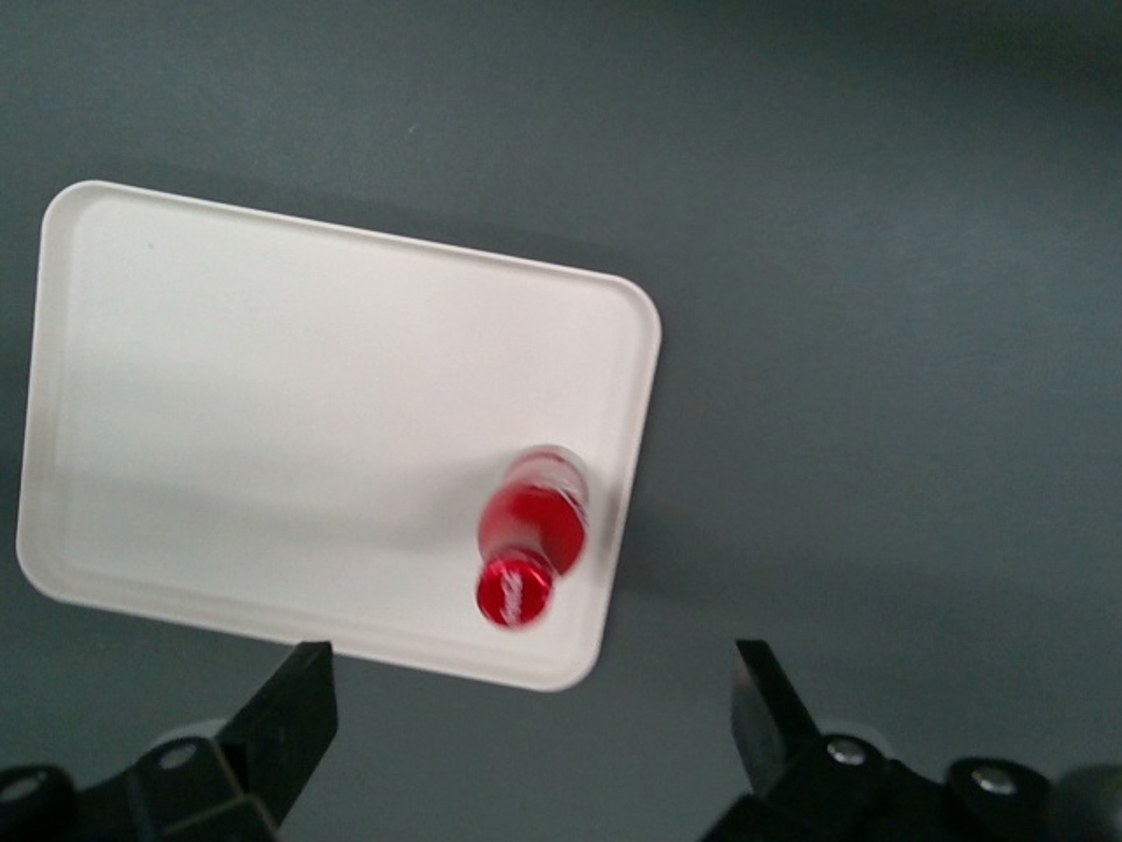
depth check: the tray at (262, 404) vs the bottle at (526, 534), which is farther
The tray.
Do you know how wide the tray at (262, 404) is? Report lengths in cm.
About 27.0 cm.
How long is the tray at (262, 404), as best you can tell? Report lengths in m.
About 0.387 m.
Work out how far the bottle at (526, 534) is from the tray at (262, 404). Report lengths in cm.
About 23.4 cm.
